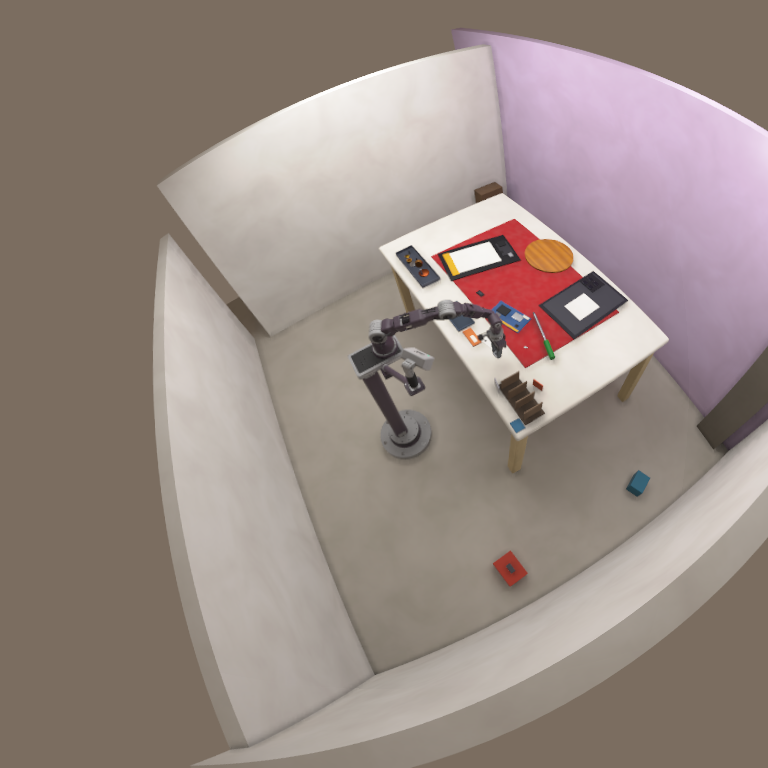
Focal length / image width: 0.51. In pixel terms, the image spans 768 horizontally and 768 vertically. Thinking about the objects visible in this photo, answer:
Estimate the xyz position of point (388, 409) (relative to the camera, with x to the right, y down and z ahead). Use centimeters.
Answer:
(2.6, 14.8, 224.9)

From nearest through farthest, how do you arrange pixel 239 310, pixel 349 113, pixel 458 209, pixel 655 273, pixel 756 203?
pixel 756 203 → pixel 655 273 → pixel 349 113 → pixel 458 209 → pixel 239 310

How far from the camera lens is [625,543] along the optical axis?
1.847 metres

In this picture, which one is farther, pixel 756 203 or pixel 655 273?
pixel 655 273

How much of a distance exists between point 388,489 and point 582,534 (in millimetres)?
1307

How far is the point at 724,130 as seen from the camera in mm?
1012

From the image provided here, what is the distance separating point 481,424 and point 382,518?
0.924 metres

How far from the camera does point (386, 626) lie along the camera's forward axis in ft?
6.828

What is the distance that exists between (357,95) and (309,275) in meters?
1.563

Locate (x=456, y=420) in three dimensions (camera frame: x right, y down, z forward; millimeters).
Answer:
(505, 254, 2667)

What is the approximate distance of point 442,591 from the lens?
211.7 centimetres

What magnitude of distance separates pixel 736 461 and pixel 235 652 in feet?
7.608

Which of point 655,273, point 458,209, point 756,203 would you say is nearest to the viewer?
point 756,203

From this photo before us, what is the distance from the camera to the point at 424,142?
2.630 metres

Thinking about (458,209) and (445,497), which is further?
(458,209)

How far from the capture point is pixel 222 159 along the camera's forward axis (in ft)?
7.044

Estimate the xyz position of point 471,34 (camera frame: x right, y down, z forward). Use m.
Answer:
(0.699, -2.792, 2.154)

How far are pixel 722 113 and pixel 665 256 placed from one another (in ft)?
3.438

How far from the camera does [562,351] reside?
1.897 meters

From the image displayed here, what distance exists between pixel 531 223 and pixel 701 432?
1.930 metres

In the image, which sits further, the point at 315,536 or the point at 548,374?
the point at 315,536

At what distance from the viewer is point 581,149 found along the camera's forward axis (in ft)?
6.755

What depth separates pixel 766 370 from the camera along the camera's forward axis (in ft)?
4.402
